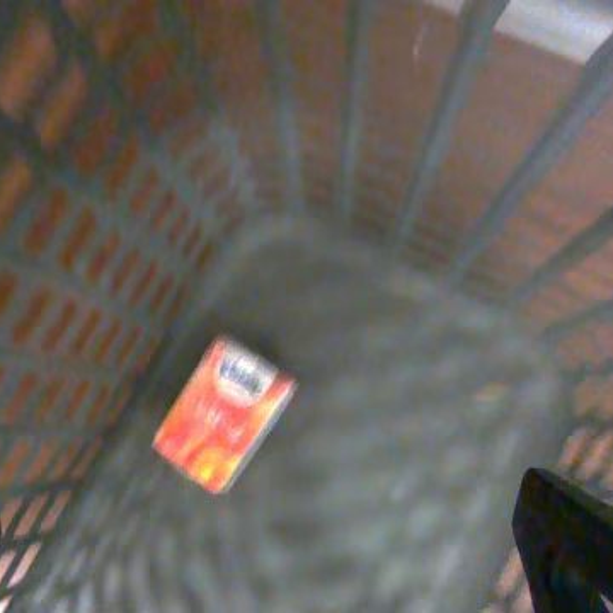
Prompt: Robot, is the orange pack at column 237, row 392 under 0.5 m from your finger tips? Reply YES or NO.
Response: YES

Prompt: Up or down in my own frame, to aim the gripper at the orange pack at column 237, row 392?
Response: down

